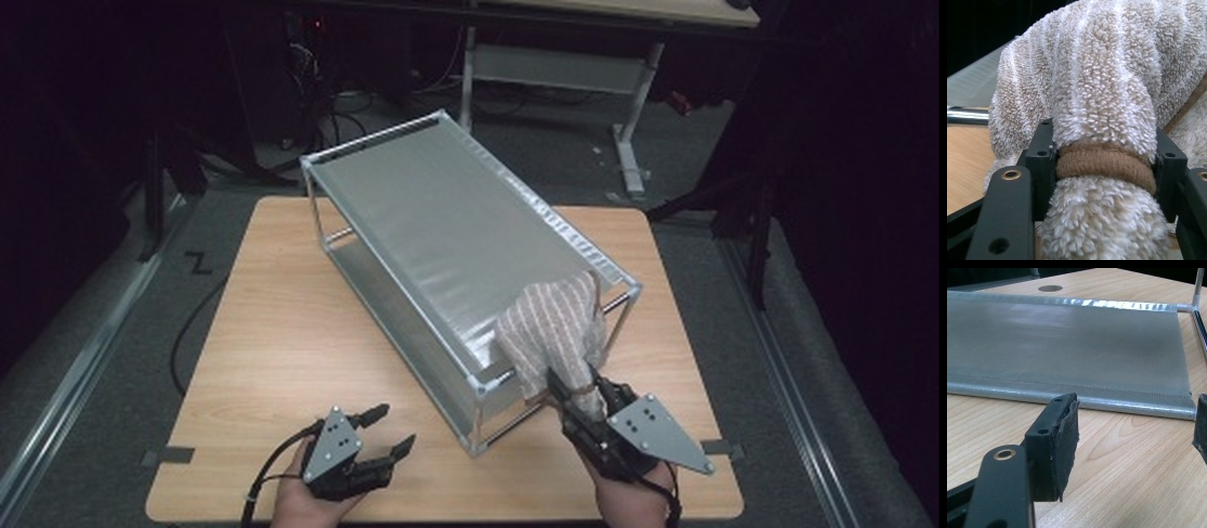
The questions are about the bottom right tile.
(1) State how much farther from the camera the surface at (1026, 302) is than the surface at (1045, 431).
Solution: 35.3 centimeters
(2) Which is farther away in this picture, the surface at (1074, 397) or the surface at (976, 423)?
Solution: The surface at (976, 423)
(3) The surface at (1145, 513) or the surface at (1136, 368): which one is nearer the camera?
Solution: The surface at (1145, 513)
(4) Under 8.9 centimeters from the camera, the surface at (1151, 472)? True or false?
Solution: False
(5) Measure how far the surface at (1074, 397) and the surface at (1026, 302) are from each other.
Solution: 37.7 centimeters
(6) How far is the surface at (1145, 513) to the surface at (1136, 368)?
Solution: 15.3 centimeters
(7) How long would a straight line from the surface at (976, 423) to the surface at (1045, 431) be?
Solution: 14.3 centimeters
